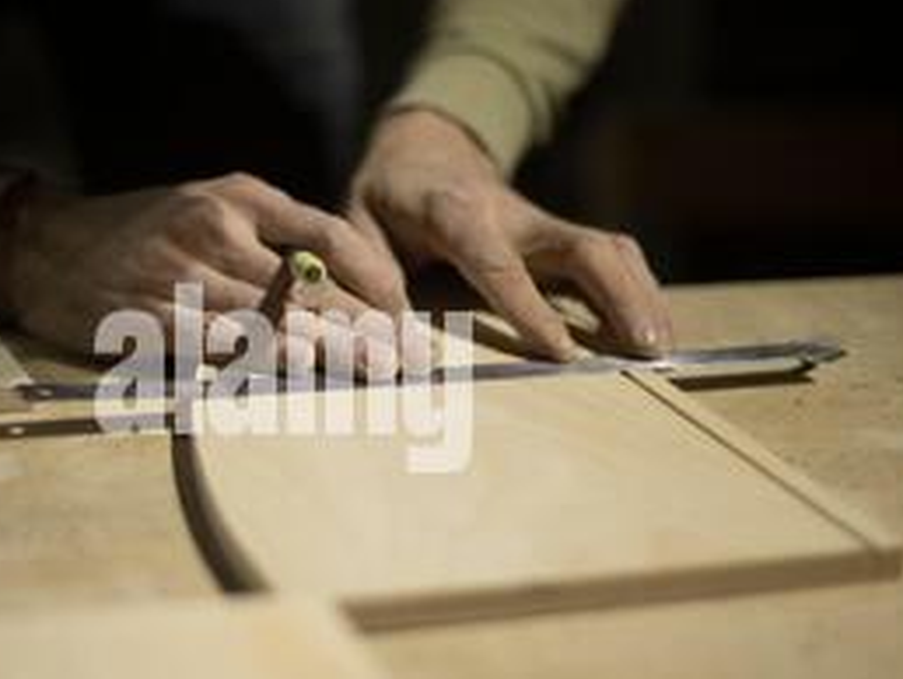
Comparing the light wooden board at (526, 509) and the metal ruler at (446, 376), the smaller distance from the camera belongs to the light wooden board.
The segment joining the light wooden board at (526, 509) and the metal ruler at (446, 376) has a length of 12.8 cm.
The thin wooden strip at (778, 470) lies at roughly 76.9 cm from the camera.
